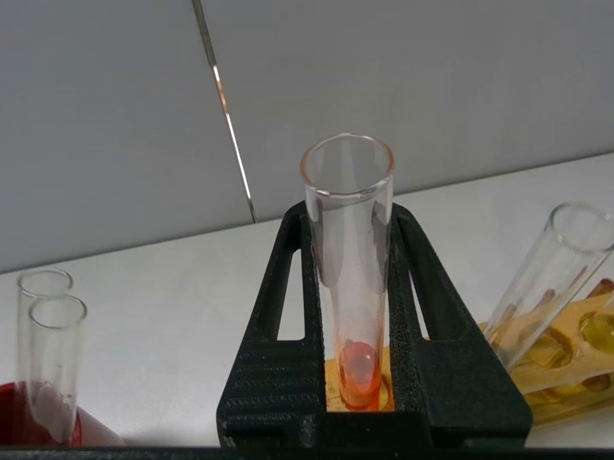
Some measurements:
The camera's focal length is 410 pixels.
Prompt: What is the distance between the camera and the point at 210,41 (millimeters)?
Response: 267 millimeters

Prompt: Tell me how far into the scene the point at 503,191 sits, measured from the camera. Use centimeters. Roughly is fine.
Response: 39 centimeters

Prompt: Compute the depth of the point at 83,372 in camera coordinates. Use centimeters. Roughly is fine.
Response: 31 centimeters

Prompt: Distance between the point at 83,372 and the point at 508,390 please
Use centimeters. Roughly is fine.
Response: 32 centimeters

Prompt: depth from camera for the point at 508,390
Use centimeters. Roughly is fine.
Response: 7 centimeters

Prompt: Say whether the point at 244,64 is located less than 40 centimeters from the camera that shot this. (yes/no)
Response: Yes

